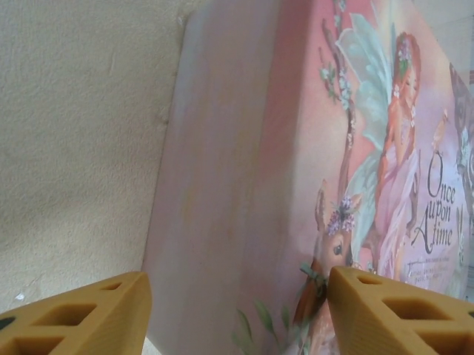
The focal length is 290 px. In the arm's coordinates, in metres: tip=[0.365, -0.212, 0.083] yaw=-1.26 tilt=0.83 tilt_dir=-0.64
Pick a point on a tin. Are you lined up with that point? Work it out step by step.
Tin: at (222, 186)
Spot straight below the gripper: (240, 285)
Gap right in the image: about 0.002 m
Gap up in the image: about 0.031 m
Image right, in the arm's axes = (cos(yaw), sin(yaw)) = (cos(-1.26), sin(-1.26)) = (0.306, -0.952)
Image up, in the arm's axes = (-sin(yaw), cos(yaw)) = (0.952, 0.306)
Move = gap right * image right + gap up * image up = 0.002 * (0.306, -0.952) + 0.031 * (0.952, 0.306) = (0.030, 0.008) m
Target = tip + move = (0.365, -0.212) + (0.030, 0.008) = (0.395, -0.204) m
Distance to move = sqrt(0.030^2 + 0.008^2) = 0.031 m
Lined up (within 0.02 m)? 0.031 >= 0.02, so no
